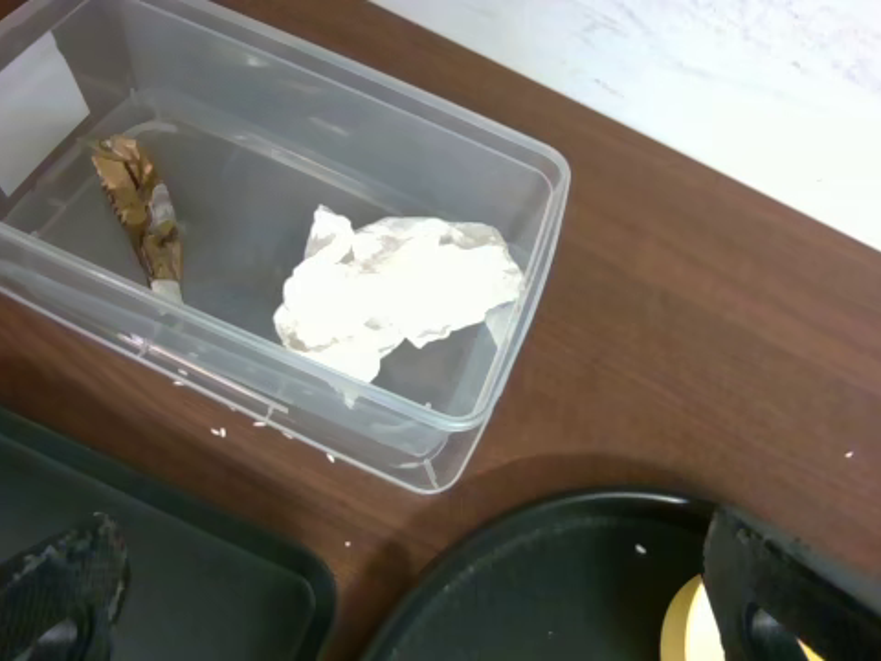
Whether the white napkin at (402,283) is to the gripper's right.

no

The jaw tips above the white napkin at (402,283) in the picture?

no

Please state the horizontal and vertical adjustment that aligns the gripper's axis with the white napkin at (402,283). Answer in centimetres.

left by 1.0 centimetres; down by 5.6 centimetres

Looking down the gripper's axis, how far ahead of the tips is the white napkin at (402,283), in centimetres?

around 25.6 centimetres

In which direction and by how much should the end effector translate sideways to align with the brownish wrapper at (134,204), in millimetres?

left by 184 millimetres

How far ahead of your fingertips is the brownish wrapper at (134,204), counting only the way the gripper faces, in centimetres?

around 30.7 centimetres

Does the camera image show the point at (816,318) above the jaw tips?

yes

